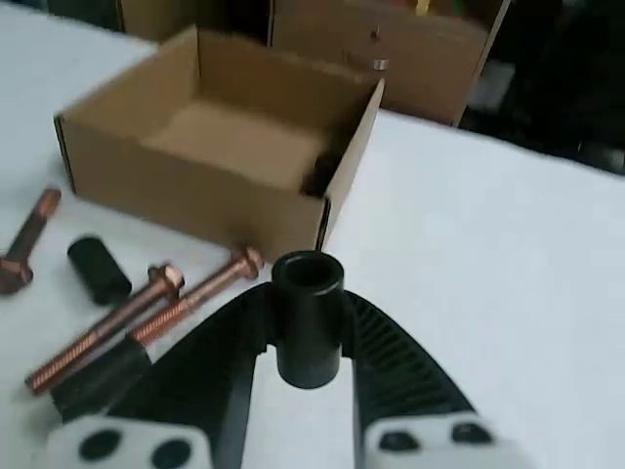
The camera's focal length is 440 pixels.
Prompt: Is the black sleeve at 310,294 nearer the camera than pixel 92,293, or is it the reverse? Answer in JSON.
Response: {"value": "black sleeve at 310,294"}

